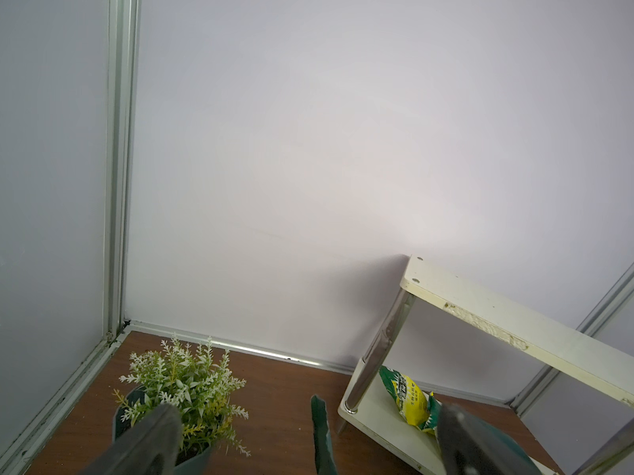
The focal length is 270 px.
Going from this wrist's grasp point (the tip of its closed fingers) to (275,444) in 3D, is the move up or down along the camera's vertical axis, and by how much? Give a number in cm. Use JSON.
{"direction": "down", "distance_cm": 29.5}

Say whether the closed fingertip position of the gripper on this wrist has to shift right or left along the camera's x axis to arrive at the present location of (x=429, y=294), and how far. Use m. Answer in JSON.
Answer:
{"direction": "right", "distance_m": 0.180}

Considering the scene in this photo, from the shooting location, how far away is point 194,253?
1.861 feet

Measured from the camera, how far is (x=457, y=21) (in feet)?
1.59

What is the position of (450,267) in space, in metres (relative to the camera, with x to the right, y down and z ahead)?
(0.310, 0.069, 0.635)

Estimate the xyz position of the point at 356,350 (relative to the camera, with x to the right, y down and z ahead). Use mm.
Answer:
(103, 281, 691)

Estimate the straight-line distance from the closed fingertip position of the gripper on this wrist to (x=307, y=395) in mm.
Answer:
558

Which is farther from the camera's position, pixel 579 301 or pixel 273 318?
pixel 579 301

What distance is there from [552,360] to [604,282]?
0.50 meters

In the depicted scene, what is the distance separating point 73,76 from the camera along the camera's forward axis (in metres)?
0.36

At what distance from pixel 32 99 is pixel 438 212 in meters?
0.66

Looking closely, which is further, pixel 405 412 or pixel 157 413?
pixel 405 412

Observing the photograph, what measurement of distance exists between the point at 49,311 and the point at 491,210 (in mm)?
833

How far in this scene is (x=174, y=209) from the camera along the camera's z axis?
53.4cm

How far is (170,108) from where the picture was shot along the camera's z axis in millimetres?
479

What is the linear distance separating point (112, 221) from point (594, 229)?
3.389 feet

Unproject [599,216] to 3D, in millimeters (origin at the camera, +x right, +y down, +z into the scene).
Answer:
(626, -42, 630)

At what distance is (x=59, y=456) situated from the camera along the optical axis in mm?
341

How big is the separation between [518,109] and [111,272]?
85.4 cm

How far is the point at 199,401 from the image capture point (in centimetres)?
30.5

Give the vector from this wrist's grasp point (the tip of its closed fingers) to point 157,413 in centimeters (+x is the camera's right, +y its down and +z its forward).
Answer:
(-4.6, -0.5, -1.3)

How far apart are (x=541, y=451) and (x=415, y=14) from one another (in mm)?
981

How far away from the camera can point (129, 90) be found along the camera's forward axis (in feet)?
1.49

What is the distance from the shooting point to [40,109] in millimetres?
317

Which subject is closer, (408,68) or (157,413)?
(157,413)

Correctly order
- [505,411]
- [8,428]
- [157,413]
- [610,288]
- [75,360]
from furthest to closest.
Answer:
1. [505,411]
2. [610,288]
3. [75,360]
4. [8,428]
5. [157,413]

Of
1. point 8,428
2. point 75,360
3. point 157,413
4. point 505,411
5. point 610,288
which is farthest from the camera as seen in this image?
point 505,411
